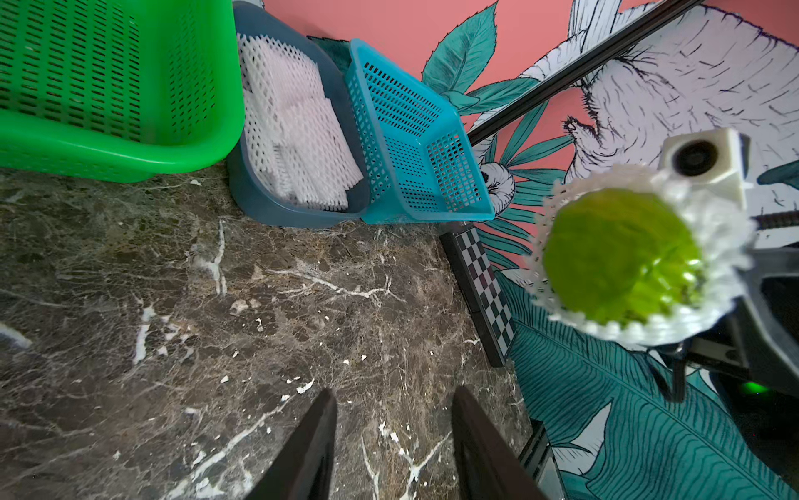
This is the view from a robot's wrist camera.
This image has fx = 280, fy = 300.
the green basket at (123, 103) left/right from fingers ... 0.235 m to the left
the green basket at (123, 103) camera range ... 0.244 m
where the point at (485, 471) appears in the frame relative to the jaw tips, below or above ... below
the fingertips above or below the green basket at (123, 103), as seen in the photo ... below
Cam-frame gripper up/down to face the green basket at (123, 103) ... up
